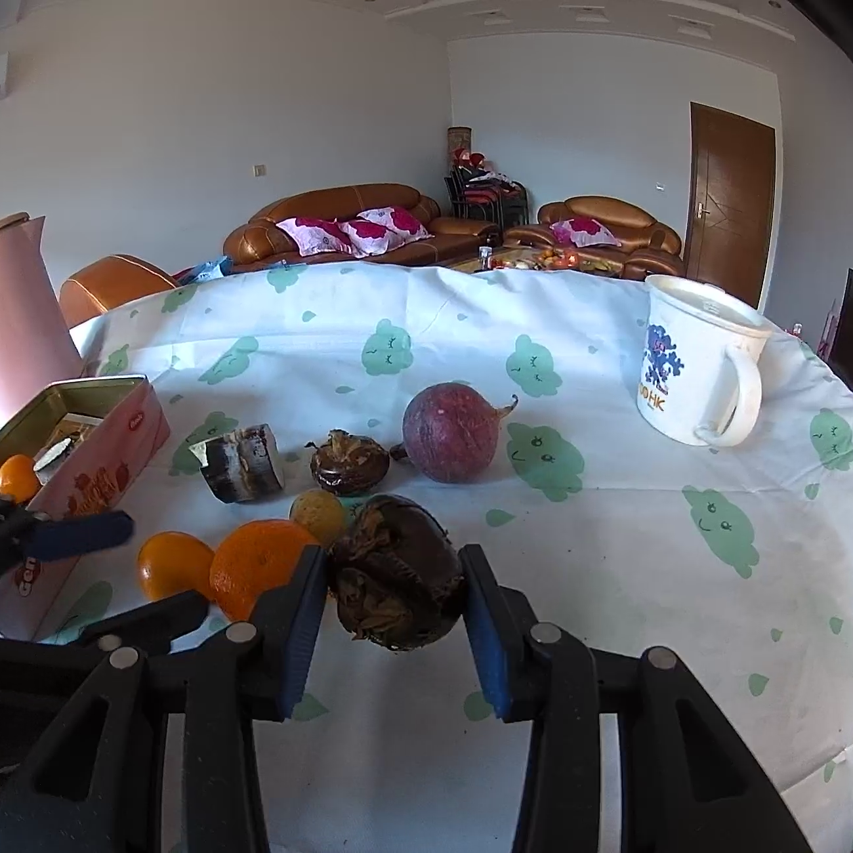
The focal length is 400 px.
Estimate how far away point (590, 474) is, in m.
0.207
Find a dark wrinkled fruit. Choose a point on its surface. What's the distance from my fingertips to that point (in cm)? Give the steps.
Where the fingertips would meet: pixel (392, 563), depth ≈ 12.9 cm
Dark wrinkled fruit: pixel (397, 581), depth ≈ 9.9 cm
Forward = object depth − fingertip depth = 9.9 − 12.9 = -3.0 cm
Right of the fingertips ≈ 0.1 cm
Down from the fingertips ≈ -0.4 cm
Total distance = √(forward² + right² + down²) = √((-3.0)² + 0.1² + (-0.4)²) = 3.0 cm
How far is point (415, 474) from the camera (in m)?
0.219
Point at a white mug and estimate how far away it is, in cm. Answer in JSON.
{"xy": [699, 377], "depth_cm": 19.1}
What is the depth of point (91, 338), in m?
0.402
